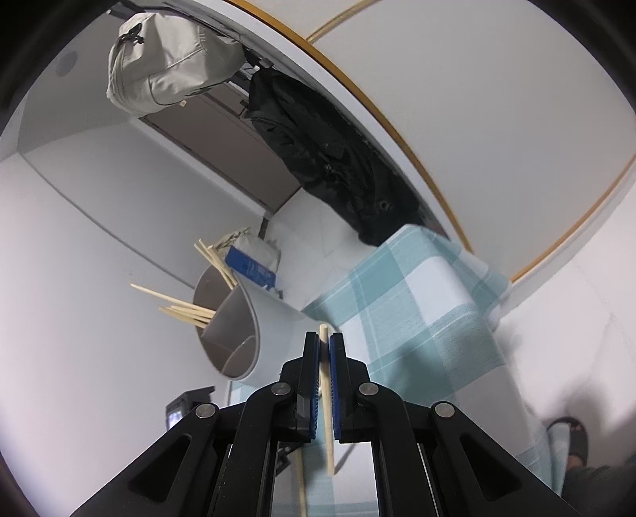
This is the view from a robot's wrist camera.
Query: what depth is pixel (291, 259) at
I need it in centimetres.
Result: 165
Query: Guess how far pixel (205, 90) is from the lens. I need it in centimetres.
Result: 34
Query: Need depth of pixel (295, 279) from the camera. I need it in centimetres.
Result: 144
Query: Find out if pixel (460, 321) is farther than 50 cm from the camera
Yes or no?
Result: No.
